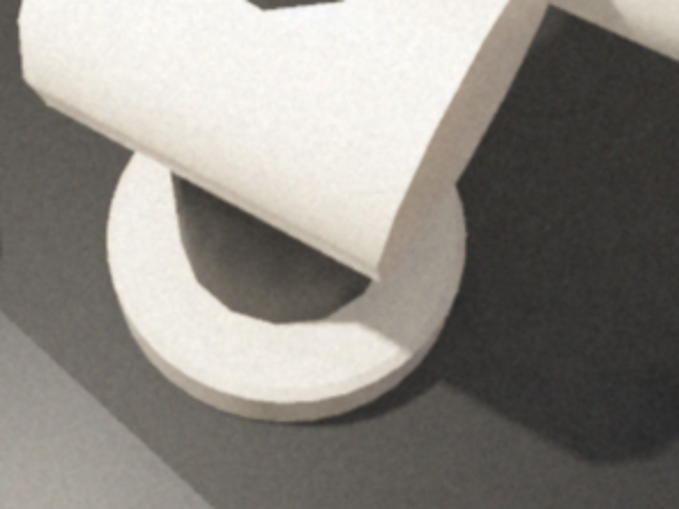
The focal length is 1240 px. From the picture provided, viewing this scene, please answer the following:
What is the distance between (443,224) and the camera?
19.66 inches

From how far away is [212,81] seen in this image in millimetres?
322

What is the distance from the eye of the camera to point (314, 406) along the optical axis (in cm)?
48.0

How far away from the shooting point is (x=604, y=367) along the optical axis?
51.7 cm

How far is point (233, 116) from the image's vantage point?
0.323 metres

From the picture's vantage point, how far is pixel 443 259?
1.619 feet
